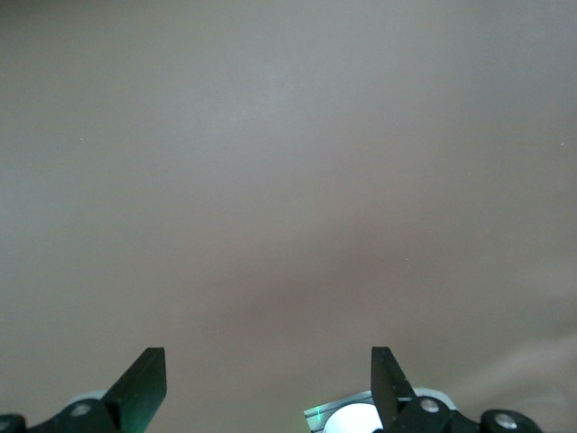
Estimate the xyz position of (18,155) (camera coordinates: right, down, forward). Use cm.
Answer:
(-47.6, -11.3, 60.4)

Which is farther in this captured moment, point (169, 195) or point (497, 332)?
point (497, 332)

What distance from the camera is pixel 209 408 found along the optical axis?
699 mm

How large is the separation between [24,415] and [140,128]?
616mm

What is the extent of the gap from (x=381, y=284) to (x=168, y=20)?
592 millimetres

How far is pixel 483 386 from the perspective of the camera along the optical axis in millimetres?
702

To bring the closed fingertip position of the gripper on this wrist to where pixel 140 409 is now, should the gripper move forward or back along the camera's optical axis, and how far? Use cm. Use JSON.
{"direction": "back", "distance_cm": 3.9}

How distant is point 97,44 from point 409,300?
712mm

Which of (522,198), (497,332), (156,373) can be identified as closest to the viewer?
(156,373)

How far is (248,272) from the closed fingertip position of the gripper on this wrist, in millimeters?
492

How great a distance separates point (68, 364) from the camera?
26.60 inches

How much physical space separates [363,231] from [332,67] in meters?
0.291

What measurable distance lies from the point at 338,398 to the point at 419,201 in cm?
42.1

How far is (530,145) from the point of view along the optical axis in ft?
2.033

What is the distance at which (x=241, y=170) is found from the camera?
24.26 inches

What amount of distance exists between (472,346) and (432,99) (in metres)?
0.481

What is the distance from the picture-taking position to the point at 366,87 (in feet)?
1.956

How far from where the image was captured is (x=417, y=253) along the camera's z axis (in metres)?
0.651

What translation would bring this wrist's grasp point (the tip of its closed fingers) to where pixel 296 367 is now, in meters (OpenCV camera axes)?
(0.020, 0.228, 0.522)

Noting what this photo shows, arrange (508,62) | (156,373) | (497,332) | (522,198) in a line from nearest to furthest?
1. (156,373)
2. (508,62)
3. (522,198)
4. (497,332)

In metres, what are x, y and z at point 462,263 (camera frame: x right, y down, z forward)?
(0.324, 0.082, 0.656)

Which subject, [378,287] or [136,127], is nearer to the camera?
[136,127]

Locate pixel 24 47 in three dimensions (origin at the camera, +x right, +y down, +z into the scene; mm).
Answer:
(-440, -286, 573)

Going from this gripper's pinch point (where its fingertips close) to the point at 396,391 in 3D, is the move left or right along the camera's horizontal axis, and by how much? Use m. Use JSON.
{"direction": "right", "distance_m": 0.045}

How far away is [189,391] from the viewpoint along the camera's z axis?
0.691m

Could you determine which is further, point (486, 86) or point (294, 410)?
point (294, 410)

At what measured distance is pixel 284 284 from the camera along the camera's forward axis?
65.6cm
